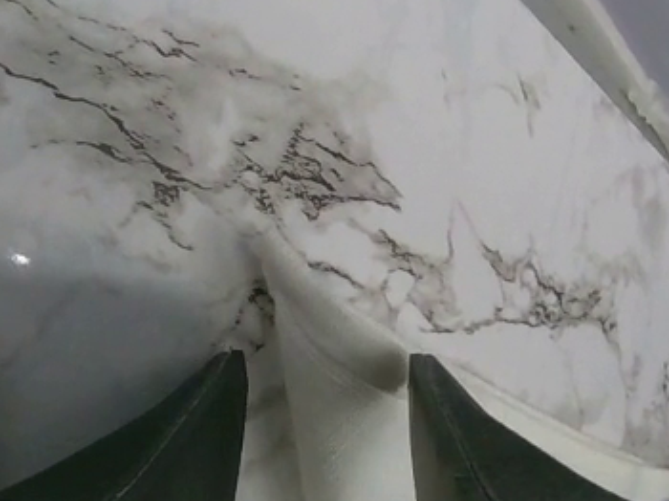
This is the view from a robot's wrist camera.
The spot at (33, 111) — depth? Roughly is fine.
0.12 metres
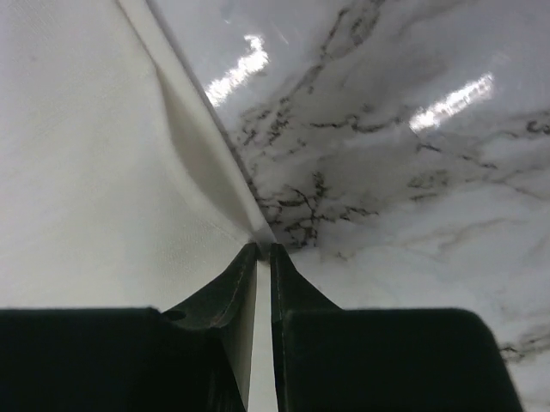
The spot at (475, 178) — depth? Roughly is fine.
0.12 metres
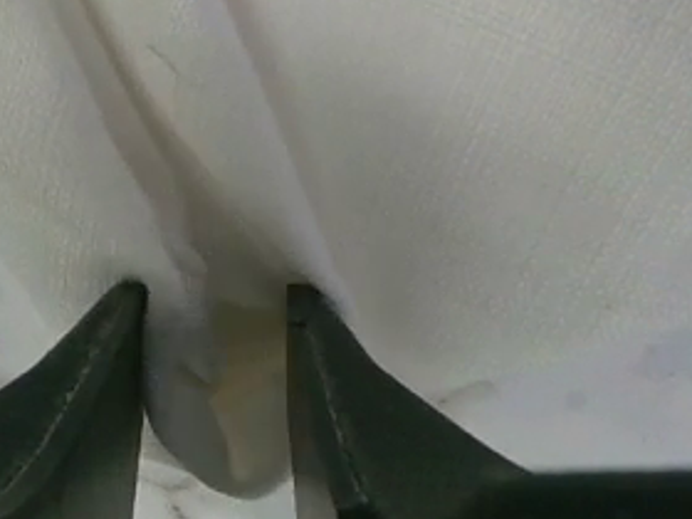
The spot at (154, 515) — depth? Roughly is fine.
0.19 metres
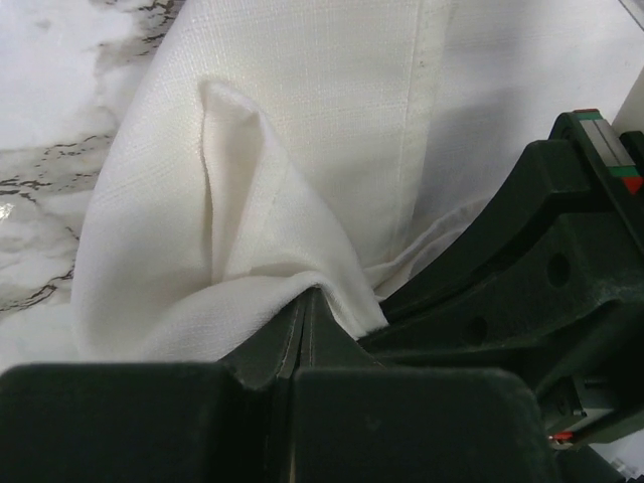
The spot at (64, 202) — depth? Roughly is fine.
0.11 metres
